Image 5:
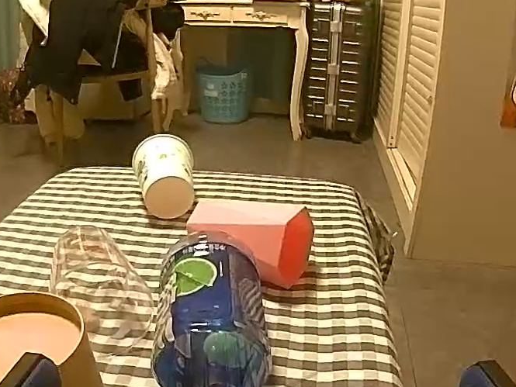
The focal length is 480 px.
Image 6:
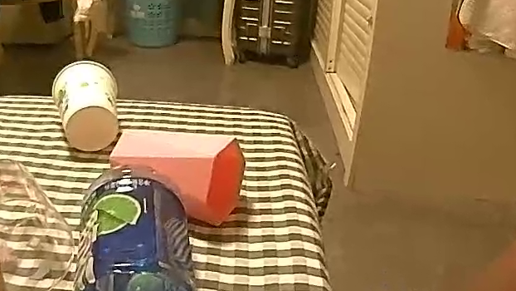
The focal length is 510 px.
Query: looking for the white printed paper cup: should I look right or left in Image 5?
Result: Left
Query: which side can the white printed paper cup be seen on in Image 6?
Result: Left
